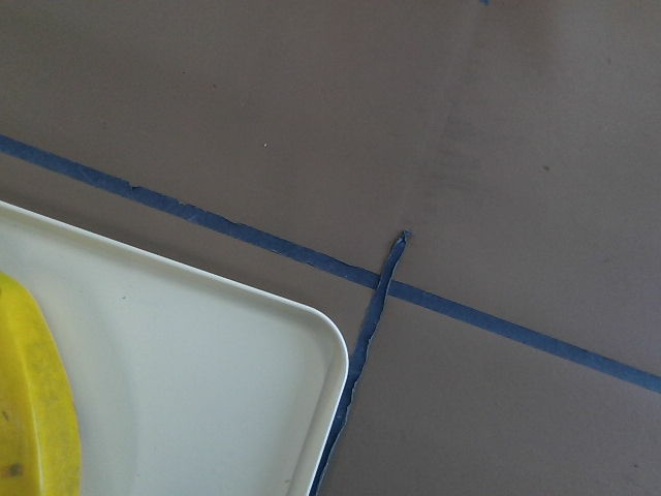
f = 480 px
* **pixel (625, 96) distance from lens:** 33.2 centimetres
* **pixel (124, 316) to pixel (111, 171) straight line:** 8.9 centimetres
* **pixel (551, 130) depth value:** 32.4 centimetres
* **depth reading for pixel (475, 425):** 29.8 centimetres
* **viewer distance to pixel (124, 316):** 28.4 centimetres
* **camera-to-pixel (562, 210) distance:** 31.8 centimetres
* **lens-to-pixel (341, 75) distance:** 31.5 centimetres
